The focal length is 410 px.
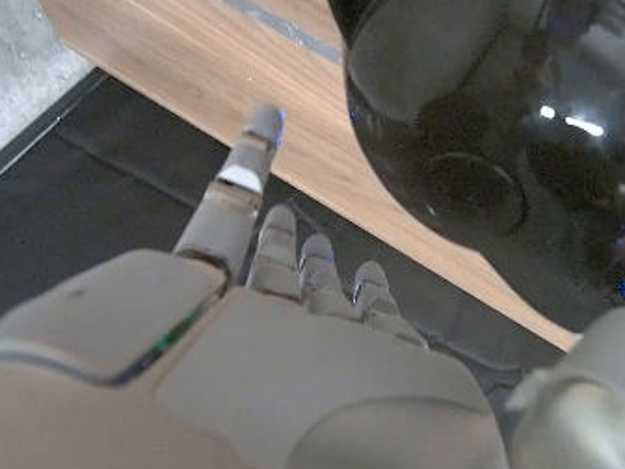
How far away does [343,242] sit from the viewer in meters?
0.598

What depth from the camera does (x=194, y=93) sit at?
1.932 ft

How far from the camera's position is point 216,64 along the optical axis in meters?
0.509

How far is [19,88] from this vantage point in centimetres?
69.8

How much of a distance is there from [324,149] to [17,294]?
0.403 meters

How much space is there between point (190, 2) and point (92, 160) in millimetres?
294

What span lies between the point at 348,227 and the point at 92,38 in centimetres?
43.3

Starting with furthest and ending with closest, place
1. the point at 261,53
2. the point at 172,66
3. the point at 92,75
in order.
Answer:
1. the point at 92,75
2. the point at 172,66
3. the point at 261,53

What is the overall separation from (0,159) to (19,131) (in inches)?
1.85

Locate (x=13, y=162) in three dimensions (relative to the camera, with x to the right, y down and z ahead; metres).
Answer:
(-0.402, -0.093, 0.650)

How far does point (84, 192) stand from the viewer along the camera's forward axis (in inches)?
24.79

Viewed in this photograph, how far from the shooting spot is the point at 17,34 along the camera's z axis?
682mm

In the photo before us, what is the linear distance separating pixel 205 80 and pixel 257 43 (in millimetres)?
130

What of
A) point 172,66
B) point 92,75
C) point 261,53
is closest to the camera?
point 261,53

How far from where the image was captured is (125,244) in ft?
1.957

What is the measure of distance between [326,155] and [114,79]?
402mm

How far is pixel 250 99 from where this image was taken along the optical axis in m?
0.524

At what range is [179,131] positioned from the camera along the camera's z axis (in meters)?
0.675

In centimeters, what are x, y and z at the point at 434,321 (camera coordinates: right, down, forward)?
(16.9, 10.9, 54.8)

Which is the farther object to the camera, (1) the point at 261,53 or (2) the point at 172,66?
(2) the point at 172,66

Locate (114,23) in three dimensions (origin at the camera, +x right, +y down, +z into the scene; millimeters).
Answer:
(-244, -249, 570)

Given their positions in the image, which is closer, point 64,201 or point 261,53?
point 261,53

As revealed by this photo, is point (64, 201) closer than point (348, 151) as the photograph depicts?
No
